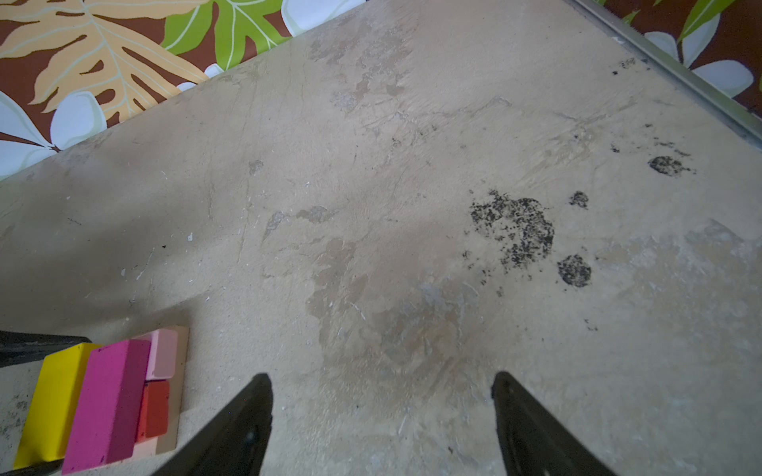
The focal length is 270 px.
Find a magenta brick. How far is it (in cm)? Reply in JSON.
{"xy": [104, 428], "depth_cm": 14.9}
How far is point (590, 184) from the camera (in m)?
0.185
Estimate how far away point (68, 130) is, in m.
0.389
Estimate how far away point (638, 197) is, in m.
0.174
